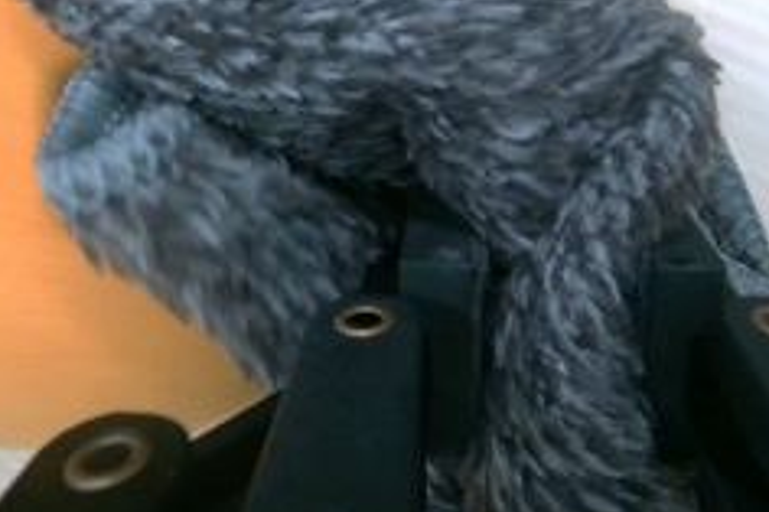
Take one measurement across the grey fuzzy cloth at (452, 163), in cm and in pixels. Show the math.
Physical span ≈ 8.4 cm
Edge pixels: (40, 163), (718, 163)
Span in pixels = 718 - 40 = 678 px
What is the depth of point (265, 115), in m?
0.085
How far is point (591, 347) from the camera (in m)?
0.077
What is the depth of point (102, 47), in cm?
8.6
